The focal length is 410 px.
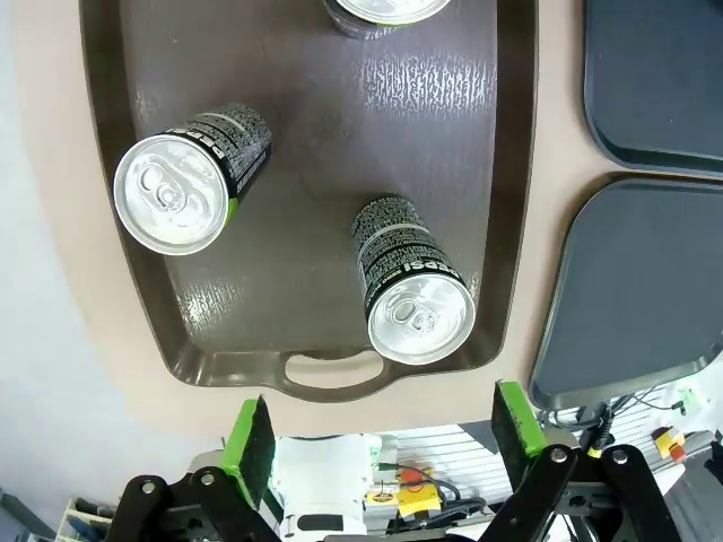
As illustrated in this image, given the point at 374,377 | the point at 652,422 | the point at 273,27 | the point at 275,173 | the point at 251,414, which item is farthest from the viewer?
the point at 652,422

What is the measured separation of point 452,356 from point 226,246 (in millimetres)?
210

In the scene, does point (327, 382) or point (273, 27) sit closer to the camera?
point (273, 27)

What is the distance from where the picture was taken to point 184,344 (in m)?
0.329

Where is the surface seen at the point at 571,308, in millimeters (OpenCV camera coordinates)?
(189, 16, 352)

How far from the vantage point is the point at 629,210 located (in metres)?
0.299

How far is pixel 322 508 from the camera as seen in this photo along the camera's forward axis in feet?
1.609

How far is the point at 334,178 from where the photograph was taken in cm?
26.8

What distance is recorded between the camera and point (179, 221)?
15.5 centimetres

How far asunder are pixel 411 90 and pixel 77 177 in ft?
0.820

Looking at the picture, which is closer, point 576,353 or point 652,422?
point 576,353

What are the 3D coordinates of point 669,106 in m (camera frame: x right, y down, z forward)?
(0.249, -0.154, 0.248)

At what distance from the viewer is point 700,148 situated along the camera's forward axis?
269 mm

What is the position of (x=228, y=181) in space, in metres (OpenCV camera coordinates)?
(-0.056, -0.044, 0.152)

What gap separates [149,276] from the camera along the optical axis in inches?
11.05

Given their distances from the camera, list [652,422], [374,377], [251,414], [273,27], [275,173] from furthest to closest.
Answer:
[652,422], [374,377], [275,173], [273,27], [251,414]

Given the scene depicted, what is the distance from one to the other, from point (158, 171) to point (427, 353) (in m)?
0.150

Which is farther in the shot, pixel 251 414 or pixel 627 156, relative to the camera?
pixel 627 156

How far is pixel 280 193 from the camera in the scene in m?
0.270

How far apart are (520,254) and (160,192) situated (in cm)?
24.0

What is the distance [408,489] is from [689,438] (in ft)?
2.727

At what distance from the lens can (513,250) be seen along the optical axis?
28.9 cm

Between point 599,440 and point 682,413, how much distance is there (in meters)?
0.249
